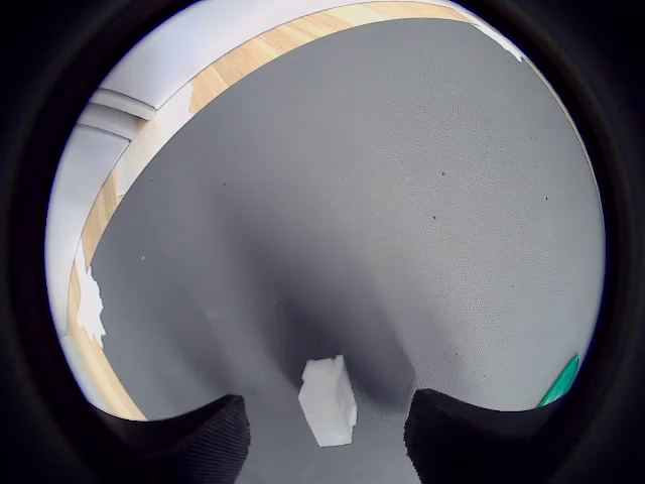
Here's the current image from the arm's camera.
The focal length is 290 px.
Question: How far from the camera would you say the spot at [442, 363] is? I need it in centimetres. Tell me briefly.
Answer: The spot at [442, 363] is at a depth of 8.3 cm.

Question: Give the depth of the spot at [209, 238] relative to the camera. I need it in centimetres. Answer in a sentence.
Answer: From where the picture was taken, the spot at [209, 238] is about 9.2 cm away.

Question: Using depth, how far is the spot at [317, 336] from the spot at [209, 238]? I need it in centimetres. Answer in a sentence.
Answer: In the real scene, the spot at [317, 336] and the spot at [209, 238] are separated by 4.9 cm, point to point.

